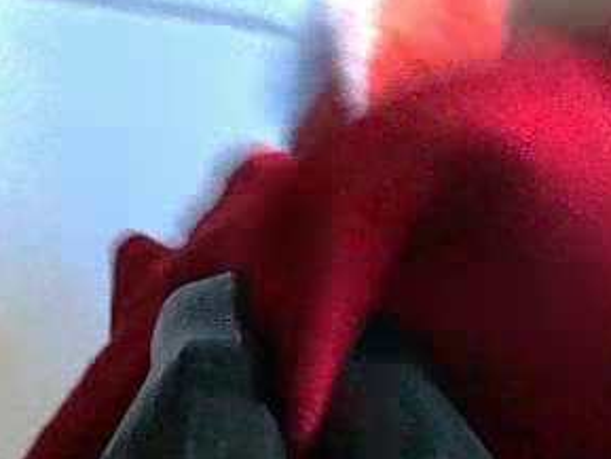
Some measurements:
(1) What's the 3D distance the surface at column 461, row 362 to the surface at column 504, row 320, in centimeters?
Solution: 0.5 centimeters
(2) What distance is the surface at column 504, row 320 from the camera at, in centimeters?
Solution: 7.6 centimeters
(3) How far is the surface at column 609, row 248 from me, looking through this camera, in centimeters?
Solution: 7.4 centimeters
(4) Depth reading at the surface at column 510, row 358, in centimeters?
Solution: 7.7 centimeters
(5) Give me the depth of the surface at column 559, row 214. Give it in centimeters.
Solution: 7.3 centimeters
(6) How far does the surface at column 461, row 362 lie from the point of view of this shot, in centimeters?
Solution: 7.7 centimeters
